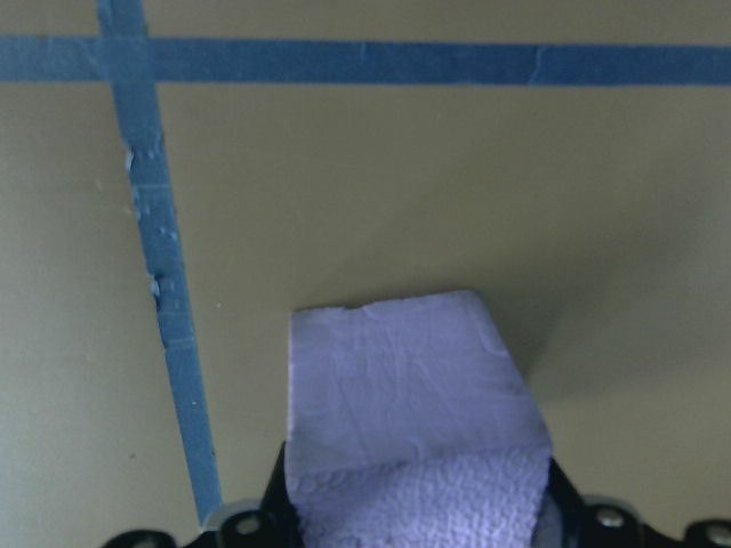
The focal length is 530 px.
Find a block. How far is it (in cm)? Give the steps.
Location: (399, 387)
Edges: (288, 419), (543, 419)
Span in the image = 543 - 288 = 255 px
Physical span: about 5.9 cm
Depth = focal length * physical span / span in the image = 530 * 5.9 / 255 = 12.3 cm
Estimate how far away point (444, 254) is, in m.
0.16
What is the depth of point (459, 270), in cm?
16.0
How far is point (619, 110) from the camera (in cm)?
14.1
